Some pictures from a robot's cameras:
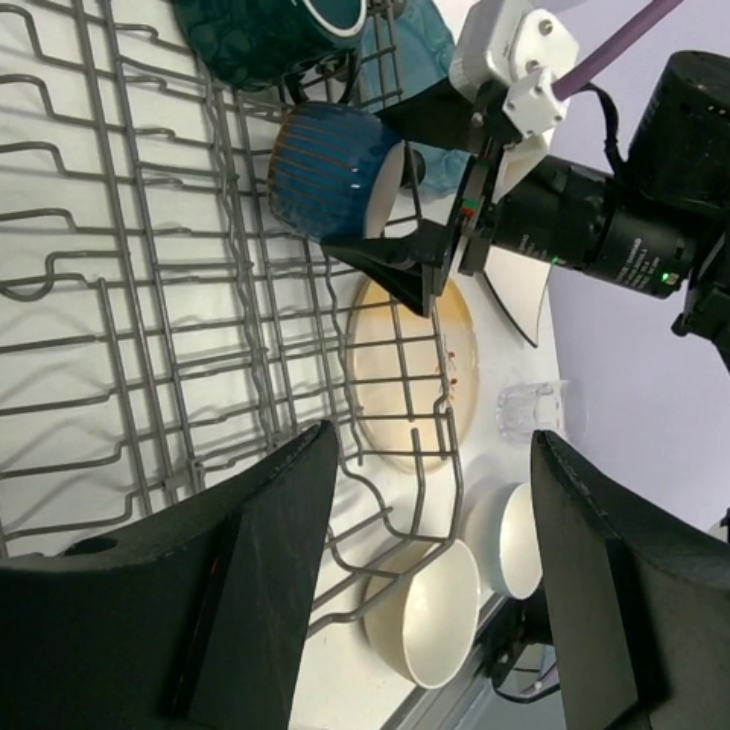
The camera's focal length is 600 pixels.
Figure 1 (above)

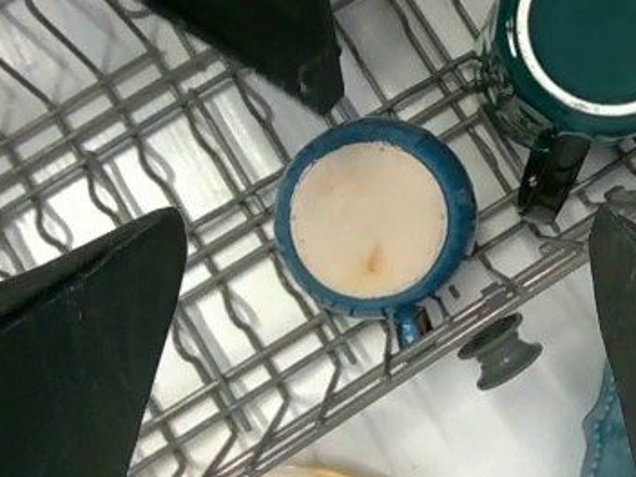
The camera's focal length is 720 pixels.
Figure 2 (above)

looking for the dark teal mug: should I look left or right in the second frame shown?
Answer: right
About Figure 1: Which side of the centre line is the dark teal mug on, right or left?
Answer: left
